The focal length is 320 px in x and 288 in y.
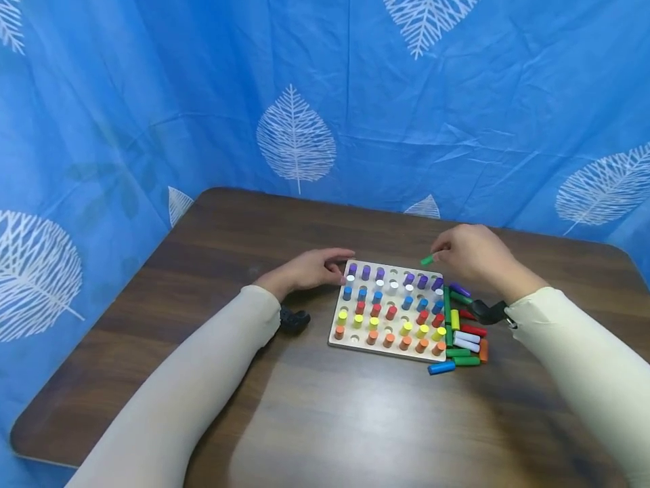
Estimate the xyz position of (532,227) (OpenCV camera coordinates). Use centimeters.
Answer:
(48.3, -4.4, 70.5)

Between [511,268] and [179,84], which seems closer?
[511,268]

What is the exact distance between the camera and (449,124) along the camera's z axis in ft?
1.82

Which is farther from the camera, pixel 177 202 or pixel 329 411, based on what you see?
pixel 177 202

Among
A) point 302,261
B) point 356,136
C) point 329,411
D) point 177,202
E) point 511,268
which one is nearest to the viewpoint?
point 511,268

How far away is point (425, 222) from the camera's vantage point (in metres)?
0.77

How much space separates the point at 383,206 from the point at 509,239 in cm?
31.4

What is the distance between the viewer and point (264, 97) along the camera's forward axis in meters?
0.57

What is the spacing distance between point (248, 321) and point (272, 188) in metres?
0.42

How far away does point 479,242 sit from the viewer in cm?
41.1

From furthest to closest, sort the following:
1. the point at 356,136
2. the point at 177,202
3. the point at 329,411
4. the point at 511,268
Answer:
the point at 177,202, the point at 356,136, the point at 329,411, the point at 511,268

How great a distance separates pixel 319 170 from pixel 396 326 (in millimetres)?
397

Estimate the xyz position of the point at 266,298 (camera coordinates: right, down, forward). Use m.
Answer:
(-0.084, 0.088, 0.470)

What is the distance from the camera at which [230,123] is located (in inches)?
25.52

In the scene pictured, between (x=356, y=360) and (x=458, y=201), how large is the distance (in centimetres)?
44.2

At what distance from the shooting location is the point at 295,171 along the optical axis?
2.305ft

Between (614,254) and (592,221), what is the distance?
11.5cm

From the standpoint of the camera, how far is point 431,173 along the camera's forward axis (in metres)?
0.65

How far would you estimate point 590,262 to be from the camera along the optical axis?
649mm

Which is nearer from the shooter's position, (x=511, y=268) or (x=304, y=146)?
(x=511, y=268)

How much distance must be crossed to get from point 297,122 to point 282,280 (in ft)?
1.08

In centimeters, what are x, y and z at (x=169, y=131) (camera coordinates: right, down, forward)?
(-29.4, -23.7, 62.6)

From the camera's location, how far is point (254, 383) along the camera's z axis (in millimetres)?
479
